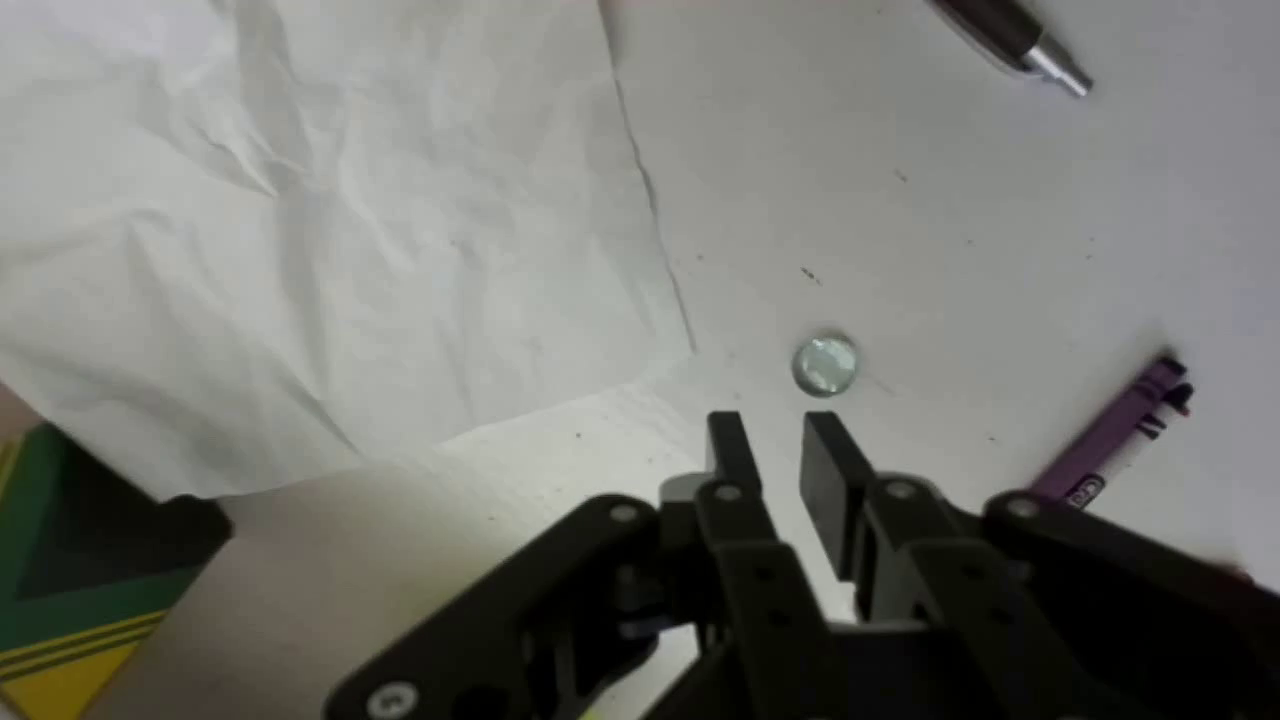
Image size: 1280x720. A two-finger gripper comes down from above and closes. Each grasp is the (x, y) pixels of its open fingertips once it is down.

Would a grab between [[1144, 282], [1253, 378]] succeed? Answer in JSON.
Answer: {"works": false, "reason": "misses"}

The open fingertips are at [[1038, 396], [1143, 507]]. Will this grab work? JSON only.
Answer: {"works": true}

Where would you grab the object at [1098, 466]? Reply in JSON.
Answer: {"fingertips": [[1072, 372], [1185, 457]]}

